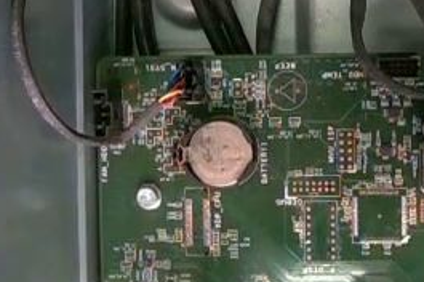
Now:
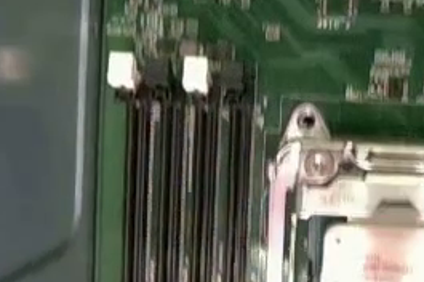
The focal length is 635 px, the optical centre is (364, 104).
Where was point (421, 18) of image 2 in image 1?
[401, 259]
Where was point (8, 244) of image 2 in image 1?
out of view
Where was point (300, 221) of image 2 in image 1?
out of view
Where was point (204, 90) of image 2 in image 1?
out of view
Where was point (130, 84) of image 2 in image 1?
out of view
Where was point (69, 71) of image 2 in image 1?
out of view
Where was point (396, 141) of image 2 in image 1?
out of view
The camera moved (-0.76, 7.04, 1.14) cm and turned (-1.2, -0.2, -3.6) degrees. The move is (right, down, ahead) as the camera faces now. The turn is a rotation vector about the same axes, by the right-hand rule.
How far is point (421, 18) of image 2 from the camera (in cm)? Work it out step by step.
Same point in image 1: (401, 259)
Lens distortion: small
With the camera's turn undone = (401, 259) rotated by (1.2, 0.2, 3.6) degrees = (394, 247)
Shift in y = 247 - 18 = 229 px
Pixels from centre = 247 - 104 = 143 px
Depth = (focal length · move down - pixels from centre · move ahead) / shift = (635 · 7.04 - 143 · 1.14) / 229 = (4470.4 - 163.02) / 229 = 4307.38 / 229 = 18.8 cm
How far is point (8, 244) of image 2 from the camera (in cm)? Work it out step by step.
Same point in image 1: out of view, so can't triangulate
Estimated depth ≈ 14.9 cm
